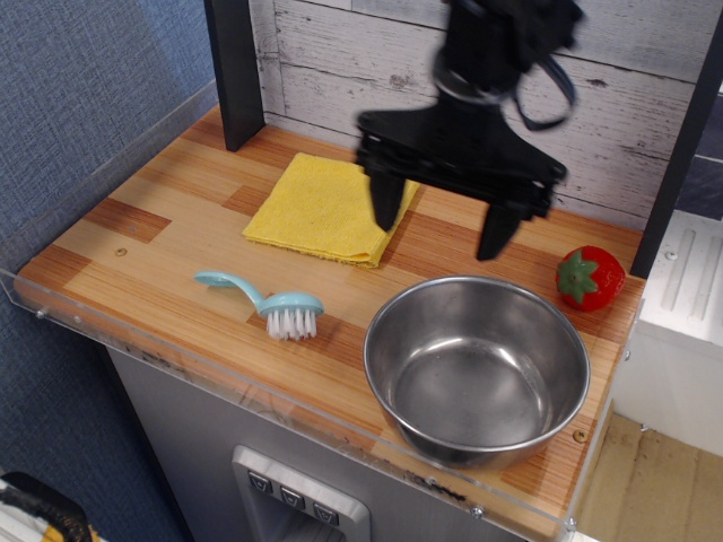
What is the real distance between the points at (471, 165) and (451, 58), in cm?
5.4
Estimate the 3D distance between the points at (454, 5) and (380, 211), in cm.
12.4
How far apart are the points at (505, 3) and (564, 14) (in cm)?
2.4
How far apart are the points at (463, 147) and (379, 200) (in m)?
0.061
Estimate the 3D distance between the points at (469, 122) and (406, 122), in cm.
4.1
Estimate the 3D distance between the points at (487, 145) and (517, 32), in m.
0.057
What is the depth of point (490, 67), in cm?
27.5
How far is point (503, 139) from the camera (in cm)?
33.4
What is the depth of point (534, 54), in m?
0.274
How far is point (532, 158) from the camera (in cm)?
32.7
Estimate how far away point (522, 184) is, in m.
0.332
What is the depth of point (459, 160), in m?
0.323
